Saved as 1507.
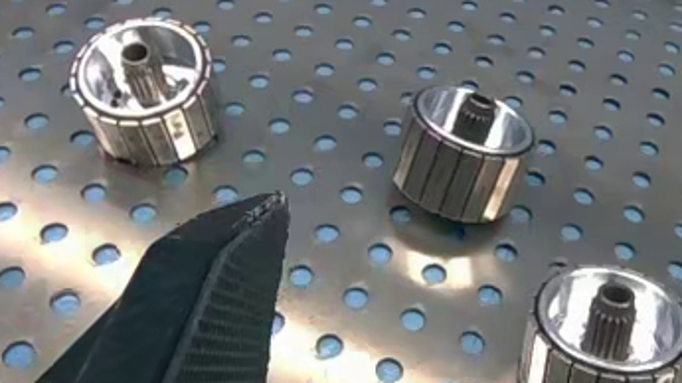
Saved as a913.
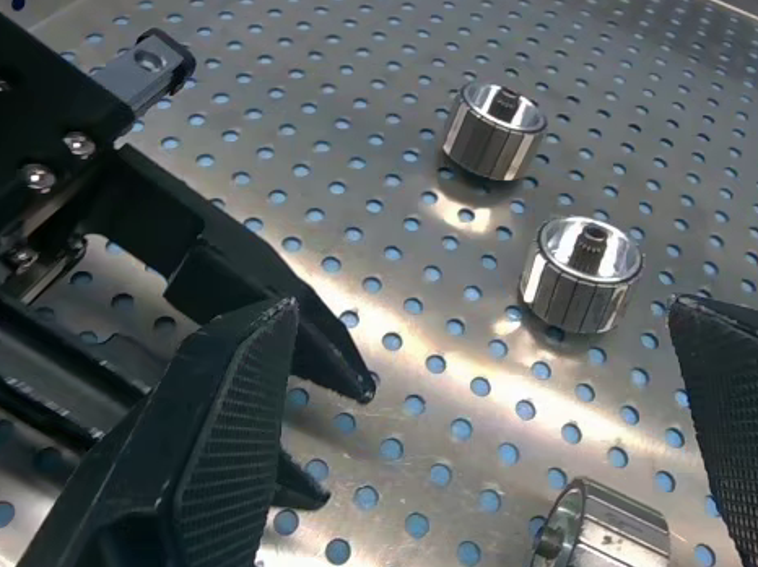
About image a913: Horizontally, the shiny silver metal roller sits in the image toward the right.
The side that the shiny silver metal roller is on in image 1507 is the left.
